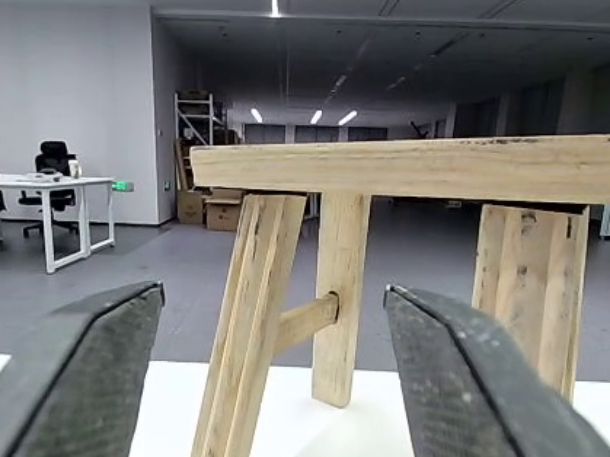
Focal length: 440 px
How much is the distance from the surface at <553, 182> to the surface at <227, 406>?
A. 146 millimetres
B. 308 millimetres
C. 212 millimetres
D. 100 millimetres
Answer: C
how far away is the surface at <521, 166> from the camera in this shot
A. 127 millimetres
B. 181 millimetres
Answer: B
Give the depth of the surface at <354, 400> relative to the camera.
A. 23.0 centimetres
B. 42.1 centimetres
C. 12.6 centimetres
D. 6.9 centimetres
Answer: B
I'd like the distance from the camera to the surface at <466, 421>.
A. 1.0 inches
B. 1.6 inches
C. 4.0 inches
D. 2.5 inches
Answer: D
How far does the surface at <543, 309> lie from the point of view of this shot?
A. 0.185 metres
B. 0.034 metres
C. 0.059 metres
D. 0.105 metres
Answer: A
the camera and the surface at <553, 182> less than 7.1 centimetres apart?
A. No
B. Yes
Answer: A
